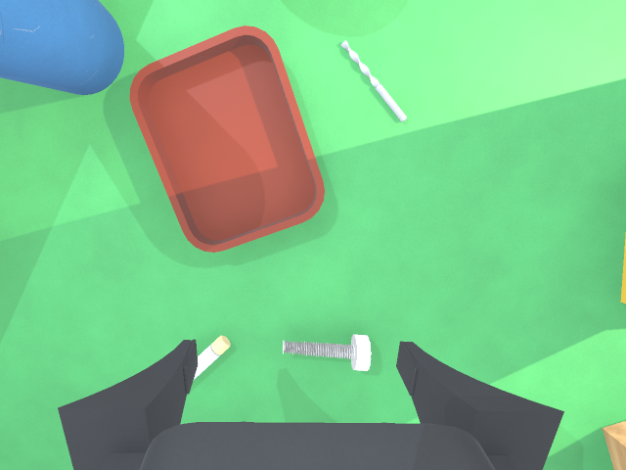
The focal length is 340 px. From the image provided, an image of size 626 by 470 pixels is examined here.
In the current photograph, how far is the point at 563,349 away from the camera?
0.215 metres

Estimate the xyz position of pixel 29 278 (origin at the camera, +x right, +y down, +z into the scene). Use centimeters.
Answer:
(-16.9, 2.6, 18.6)

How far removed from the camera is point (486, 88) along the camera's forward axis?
7.31 inches

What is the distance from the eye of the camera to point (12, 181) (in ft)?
0.576

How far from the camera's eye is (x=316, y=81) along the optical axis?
0.586ft

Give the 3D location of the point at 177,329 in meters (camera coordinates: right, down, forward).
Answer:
(-0.082, 0.057, 0.198)

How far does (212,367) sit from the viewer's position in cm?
20.3

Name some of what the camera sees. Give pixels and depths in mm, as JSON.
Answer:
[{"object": "bolt", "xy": [352, 351], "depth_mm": 194}, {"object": "tray", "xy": [228, 139], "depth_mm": 178}]

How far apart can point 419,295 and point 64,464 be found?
0.253 metres

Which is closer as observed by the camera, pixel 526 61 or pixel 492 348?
pixel 526 61

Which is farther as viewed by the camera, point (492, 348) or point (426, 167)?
point (492, 348)

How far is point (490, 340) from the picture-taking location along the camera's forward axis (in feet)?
0.693

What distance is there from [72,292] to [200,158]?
0.112 meters

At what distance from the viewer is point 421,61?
0.181 meters

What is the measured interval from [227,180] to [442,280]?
13.3 centimetres

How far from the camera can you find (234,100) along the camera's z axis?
0.174 meters

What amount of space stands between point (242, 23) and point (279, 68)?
0.117ft
